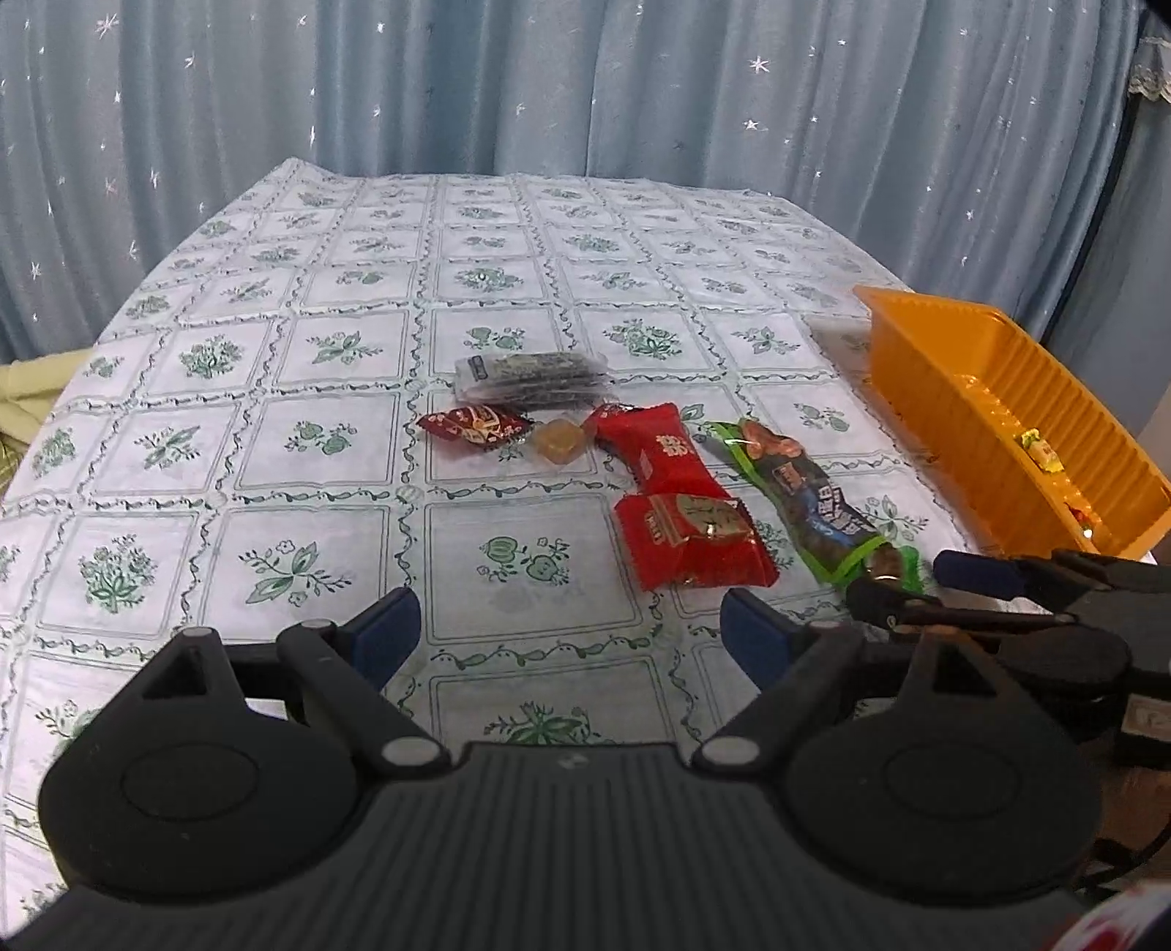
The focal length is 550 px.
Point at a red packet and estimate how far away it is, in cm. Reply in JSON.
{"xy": [692, 542], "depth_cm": 20.9}
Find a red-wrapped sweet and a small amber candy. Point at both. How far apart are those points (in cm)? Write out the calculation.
Red-wrapped sweet: pixel (474, 426), depth ≈ 26.6 cm
Small amber candy: pixel (560, 443), depth ≈ 27.6 cm
Difference across the image ≈ 4.3 cm
Depth difference = 27.6 − 26.6 = 1.0 cm
Distance = √(difference across the image² + depth difference²) = √(4.3² + 1.0²) = 4.4 cm
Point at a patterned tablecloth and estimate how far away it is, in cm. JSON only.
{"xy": [352, 454], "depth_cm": 26.5}
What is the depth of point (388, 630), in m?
0.12
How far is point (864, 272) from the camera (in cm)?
54.2
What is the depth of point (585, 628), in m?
0.21
